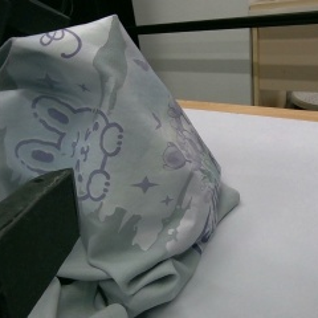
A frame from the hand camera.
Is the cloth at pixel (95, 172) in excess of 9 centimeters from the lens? Yes.
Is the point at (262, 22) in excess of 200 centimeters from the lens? No.
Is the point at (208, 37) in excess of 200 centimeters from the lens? No.
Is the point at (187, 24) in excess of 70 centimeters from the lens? Yes.
